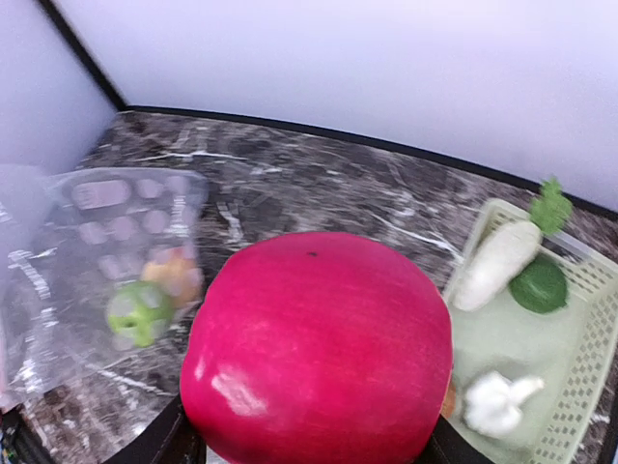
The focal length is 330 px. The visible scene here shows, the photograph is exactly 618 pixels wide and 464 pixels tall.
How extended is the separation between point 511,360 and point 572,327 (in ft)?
0.332

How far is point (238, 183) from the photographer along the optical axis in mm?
524

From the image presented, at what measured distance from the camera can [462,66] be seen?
1.126 feet

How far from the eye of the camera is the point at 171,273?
0.369 m

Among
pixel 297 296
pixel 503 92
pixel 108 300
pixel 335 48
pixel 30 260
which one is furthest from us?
pixel 335 48

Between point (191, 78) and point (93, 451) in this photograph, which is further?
point (191, 78)

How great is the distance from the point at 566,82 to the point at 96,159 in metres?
0.885

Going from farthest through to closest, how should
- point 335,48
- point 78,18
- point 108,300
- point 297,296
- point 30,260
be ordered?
point 78,18, point 335,48, point 108,300, point 30,260, point 297,296

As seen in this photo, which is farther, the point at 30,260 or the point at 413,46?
the point at 413,46

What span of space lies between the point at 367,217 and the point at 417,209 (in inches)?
2.84

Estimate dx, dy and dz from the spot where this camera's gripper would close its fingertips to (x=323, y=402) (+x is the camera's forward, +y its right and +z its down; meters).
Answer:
(-0.037, 0.004, -0.020)

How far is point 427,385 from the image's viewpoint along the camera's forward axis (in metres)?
0.062

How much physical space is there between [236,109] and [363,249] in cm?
61.2

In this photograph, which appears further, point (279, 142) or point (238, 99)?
point (238, 99)

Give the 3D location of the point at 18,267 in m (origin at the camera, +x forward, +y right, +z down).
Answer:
(0.221, -0.252, 0.031)

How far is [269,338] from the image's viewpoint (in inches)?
2.46

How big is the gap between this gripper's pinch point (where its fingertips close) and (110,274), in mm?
295

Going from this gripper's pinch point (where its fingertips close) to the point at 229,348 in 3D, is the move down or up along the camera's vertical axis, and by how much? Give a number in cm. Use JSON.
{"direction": "up", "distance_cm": 2.8}

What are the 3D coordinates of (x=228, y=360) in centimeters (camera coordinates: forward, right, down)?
(6.2, -1.5, 2.6)

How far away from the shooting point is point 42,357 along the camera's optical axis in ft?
0.786

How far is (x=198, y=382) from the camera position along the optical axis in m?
0.065

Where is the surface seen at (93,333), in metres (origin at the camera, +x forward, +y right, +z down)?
(0.298, -0.223, 0.108)

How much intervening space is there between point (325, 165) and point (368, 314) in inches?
17.98

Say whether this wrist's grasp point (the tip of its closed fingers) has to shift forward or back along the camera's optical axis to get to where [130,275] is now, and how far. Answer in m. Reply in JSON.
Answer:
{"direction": "forward", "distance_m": 0.238}

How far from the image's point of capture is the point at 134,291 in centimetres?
32.8

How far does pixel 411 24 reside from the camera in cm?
32.8

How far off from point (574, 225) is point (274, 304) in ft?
1.669
